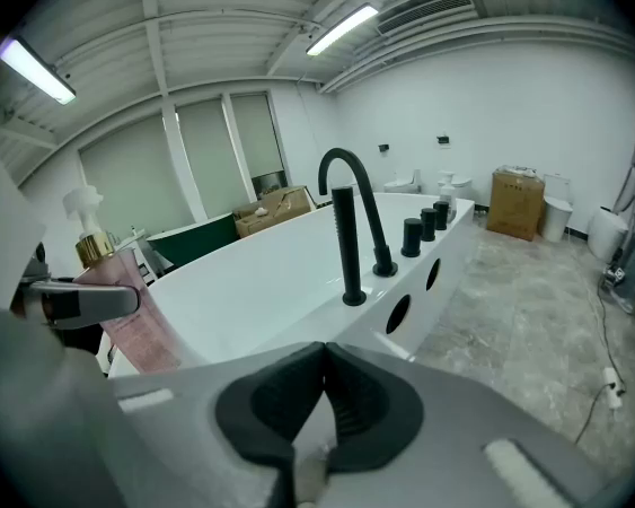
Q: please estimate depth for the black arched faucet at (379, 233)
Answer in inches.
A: About 13.1 in.
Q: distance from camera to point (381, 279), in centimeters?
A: 33.4 cm.
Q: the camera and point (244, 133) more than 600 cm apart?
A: no
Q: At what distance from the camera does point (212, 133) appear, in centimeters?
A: I'd say 237.0 cm.
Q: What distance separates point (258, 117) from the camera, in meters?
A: It's roughly 2.712 m from the lens.
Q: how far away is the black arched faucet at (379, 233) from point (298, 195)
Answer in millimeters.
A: Approximately 1748 mm.
